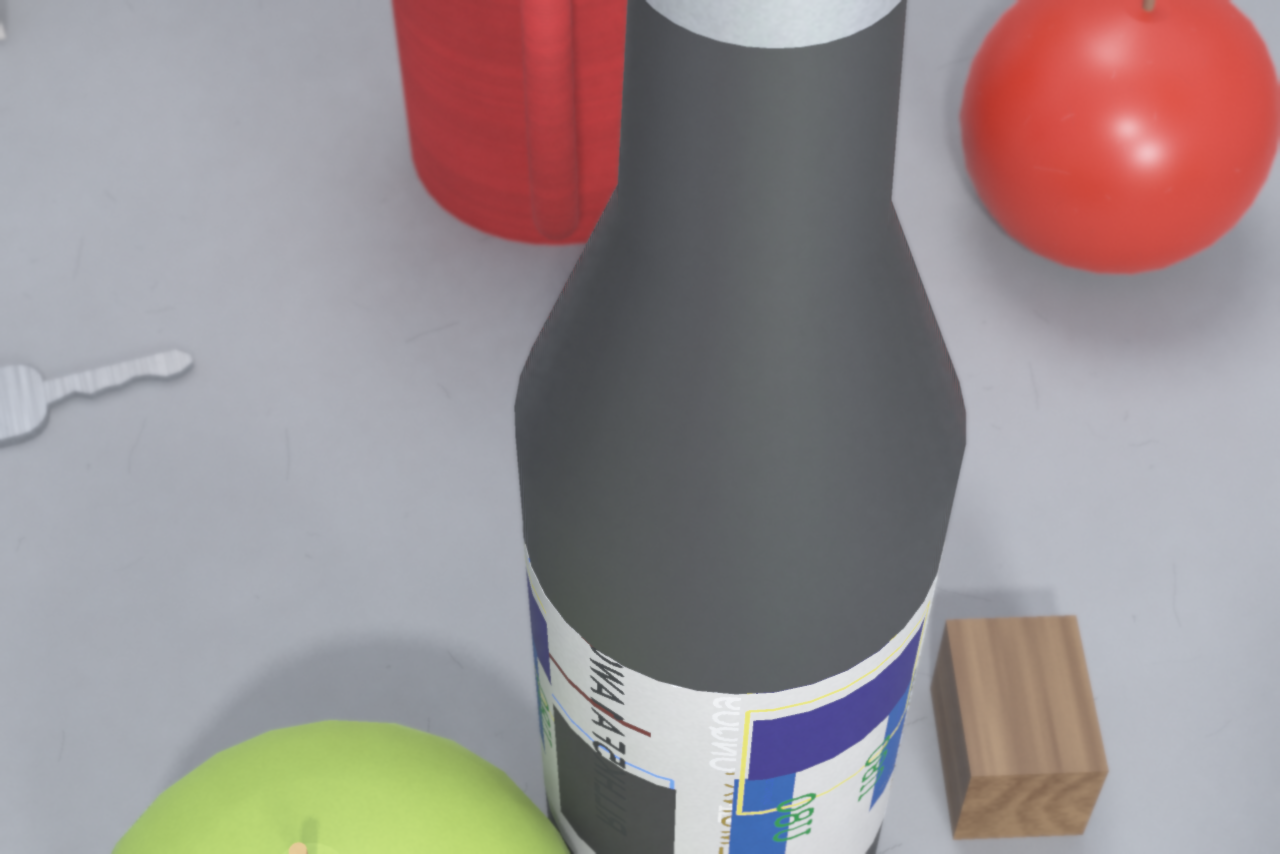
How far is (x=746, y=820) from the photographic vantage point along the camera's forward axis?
0.943 feet

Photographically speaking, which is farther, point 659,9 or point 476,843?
point 476,843

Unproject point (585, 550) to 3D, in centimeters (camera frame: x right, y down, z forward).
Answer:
(-0.7, 1.6, 24.4)

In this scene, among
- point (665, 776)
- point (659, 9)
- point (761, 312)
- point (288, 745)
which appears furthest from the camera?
point (288, 745)

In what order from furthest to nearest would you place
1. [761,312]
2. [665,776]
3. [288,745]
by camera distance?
[288,745] → [665,776] → [761,312]

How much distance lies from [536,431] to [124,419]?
0.21 m

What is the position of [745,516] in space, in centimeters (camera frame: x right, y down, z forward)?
(1.3, 1.1, 23.2)

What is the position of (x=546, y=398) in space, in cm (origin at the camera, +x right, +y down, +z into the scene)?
(-1.2, -0.4, 24.5)

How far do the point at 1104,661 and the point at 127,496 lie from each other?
20.9 centimetres

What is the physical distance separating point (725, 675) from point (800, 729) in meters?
0.02

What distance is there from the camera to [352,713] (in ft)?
1.27

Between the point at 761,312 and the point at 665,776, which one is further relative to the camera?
the point at 665,776

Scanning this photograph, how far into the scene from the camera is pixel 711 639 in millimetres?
247

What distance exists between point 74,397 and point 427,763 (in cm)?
17.2

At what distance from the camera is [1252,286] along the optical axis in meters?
0.46

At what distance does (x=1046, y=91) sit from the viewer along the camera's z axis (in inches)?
16.33

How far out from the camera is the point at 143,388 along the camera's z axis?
436 mm

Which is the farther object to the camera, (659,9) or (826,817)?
(826,817)

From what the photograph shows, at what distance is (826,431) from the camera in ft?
0.75

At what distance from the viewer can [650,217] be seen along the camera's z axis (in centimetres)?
21.4

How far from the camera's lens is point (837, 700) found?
26.5 cm

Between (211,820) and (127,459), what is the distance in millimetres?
151

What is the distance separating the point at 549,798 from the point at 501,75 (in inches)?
6.66
